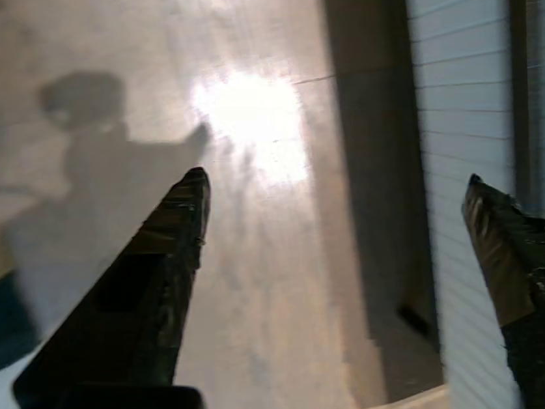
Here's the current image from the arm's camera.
the surface at x=516, y=111 z distance from camera	27.1cm
line length the handle bar near x=519, y=91 to the surface at x=516, y=111	1.4cm
far object the surface at x=467, y=139 vs the handle bar near x=519, y=91	the surface at x=467, y=139
range to the surface at x=374, y=372	60.3cm
range to the surface at x=79, y=239	47.8cm
the surface at x=266, y=195 depth from viewpoint	51.4cm
